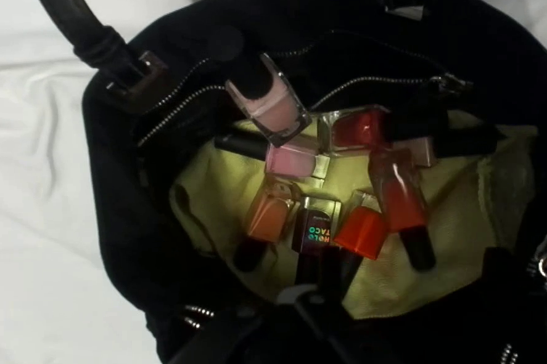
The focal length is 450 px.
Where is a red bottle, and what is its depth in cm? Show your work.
Pixel: (393, 174)
Endpoints: (386, 149), (423, 270)
Size in pixels = √((423 - 386)² + (270 - 149)²) = 127 px
True size ≈ 8.3 cm
Depth = focal length × true size / size in pixels = 450 × 8.3 / 127 = 29.4 cm
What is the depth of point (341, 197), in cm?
34.0
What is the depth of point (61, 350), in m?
0.476
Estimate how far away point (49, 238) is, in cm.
40.6
